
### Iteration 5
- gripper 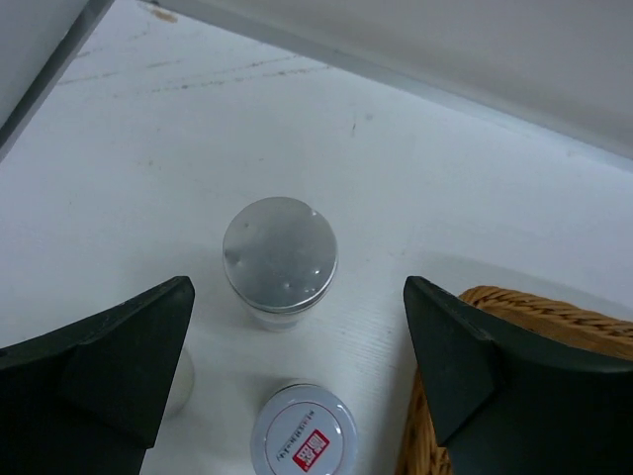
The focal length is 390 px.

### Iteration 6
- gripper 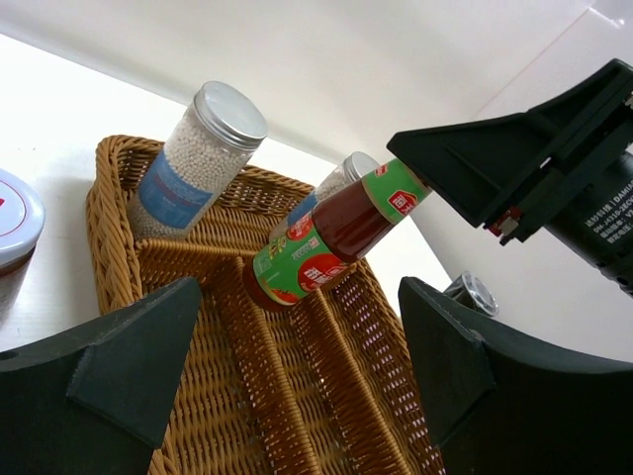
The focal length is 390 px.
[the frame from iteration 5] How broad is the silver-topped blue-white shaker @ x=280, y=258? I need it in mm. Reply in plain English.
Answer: About 58 millimetres across.
